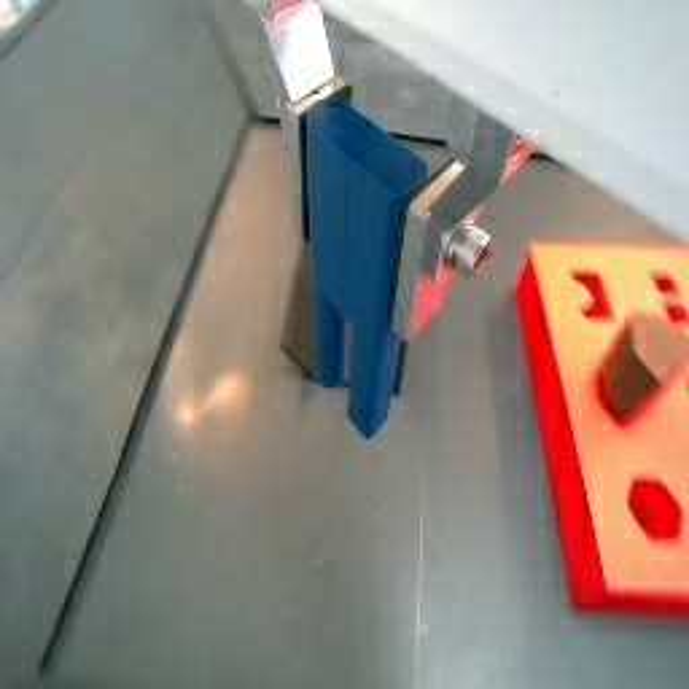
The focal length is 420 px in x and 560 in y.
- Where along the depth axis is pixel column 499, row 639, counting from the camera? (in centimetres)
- Around 29.1 centimetres.
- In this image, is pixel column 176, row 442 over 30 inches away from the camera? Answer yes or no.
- No.
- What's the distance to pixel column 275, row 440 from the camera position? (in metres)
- Around 0.362 metres.
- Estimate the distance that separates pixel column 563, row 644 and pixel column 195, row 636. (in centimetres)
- Around 25.7 centimetres.
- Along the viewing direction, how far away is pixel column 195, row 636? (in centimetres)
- Around 29.5 centimetres.
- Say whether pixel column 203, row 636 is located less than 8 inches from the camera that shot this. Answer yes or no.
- No.
